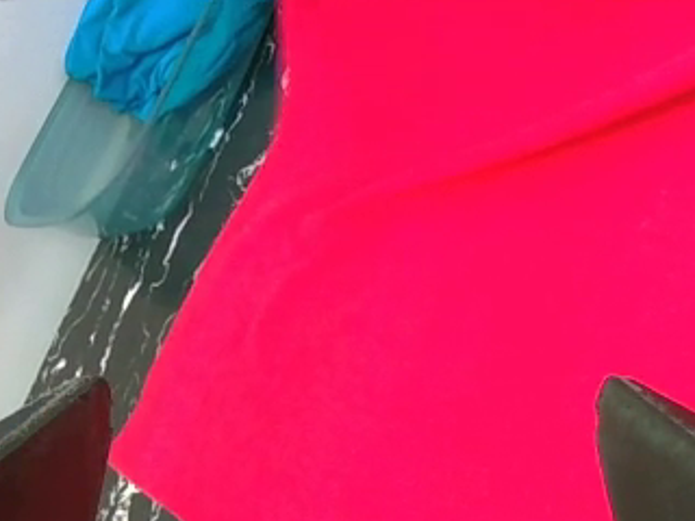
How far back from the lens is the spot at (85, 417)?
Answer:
Approximately 13.6 cm.
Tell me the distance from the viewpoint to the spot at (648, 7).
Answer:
About 46.4 cm.
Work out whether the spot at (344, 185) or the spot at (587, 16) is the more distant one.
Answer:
The spot at (344, 185) is the farther one.
